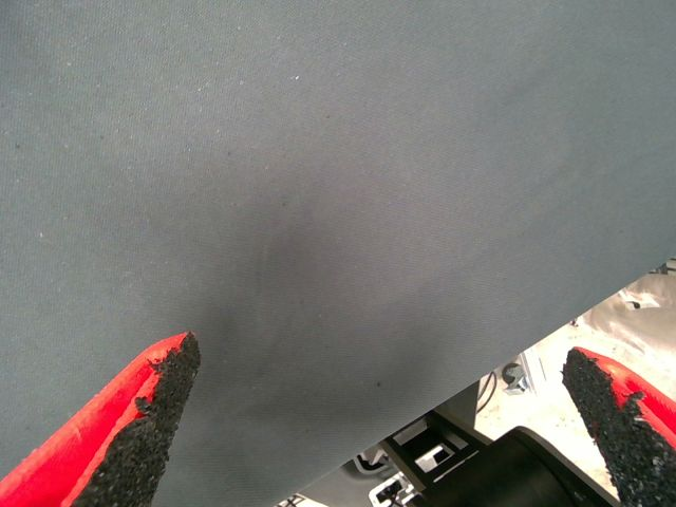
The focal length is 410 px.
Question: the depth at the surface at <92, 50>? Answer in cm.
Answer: 12.8cm

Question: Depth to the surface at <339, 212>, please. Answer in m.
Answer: 0.164m

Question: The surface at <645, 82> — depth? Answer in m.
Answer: 0.209m

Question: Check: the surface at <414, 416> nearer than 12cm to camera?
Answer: no

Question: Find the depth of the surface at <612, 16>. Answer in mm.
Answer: 195mm

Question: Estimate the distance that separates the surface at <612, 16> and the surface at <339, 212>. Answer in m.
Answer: 0.166m

